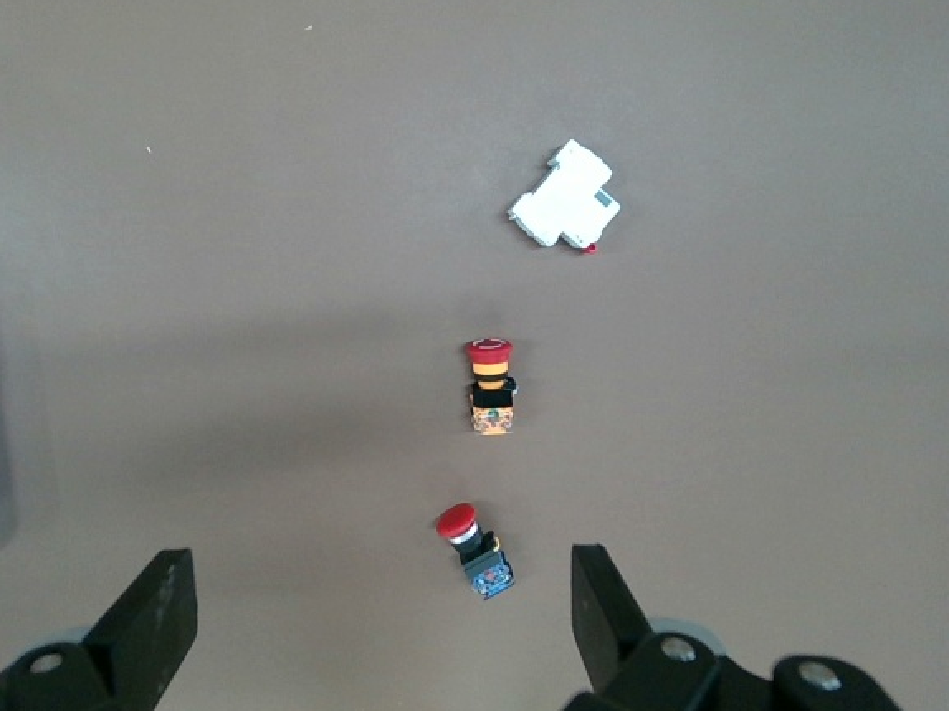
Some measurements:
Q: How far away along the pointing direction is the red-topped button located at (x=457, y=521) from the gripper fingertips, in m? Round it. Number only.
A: 0.37
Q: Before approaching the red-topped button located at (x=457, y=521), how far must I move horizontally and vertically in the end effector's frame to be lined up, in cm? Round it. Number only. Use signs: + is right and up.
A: +4, -15
